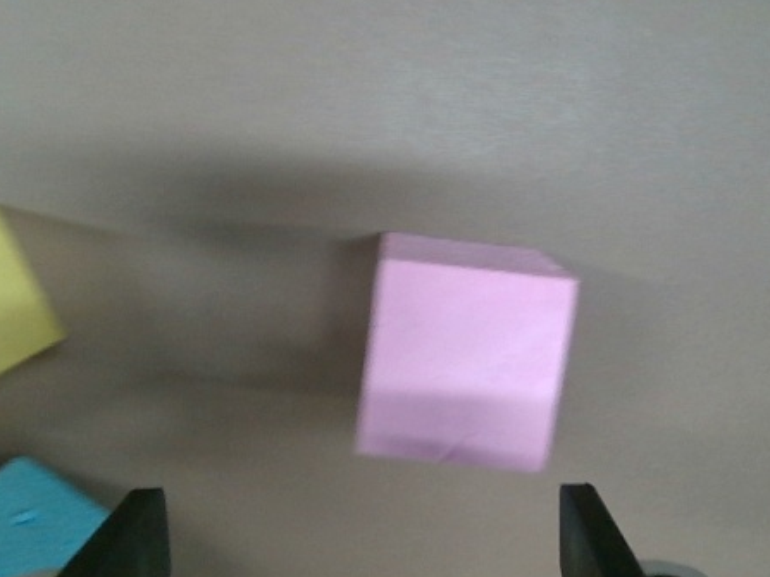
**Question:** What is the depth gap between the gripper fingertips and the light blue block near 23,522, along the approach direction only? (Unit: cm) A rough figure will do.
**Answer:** 8

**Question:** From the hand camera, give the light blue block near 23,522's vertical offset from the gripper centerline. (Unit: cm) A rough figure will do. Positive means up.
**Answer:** -5

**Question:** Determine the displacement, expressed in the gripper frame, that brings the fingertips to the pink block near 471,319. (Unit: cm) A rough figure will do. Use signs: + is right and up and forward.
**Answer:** 3, 3, 5

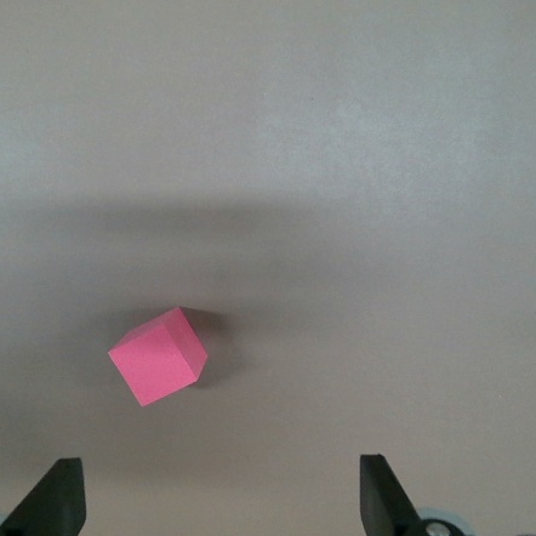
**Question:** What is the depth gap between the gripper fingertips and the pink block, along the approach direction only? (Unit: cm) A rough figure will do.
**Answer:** 25

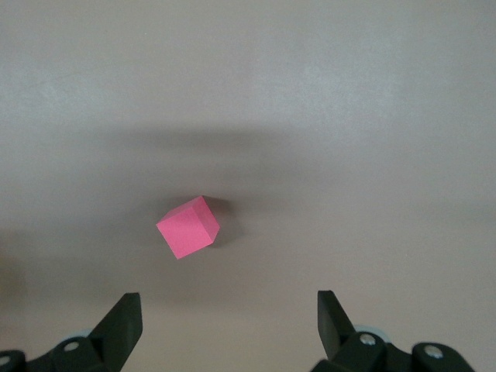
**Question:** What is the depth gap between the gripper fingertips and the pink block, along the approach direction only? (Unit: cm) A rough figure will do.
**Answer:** 25

